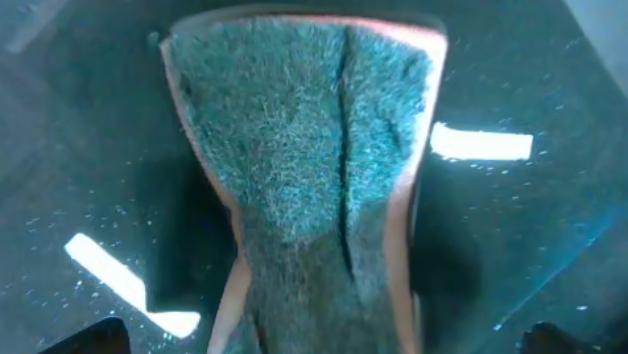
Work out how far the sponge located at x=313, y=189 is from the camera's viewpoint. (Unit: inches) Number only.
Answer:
3.3
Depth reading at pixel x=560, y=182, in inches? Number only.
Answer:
4.1
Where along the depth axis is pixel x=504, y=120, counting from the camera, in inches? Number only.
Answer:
4.0
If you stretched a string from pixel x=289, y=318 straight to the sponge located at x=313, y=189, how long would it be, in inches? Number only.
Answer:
1.1
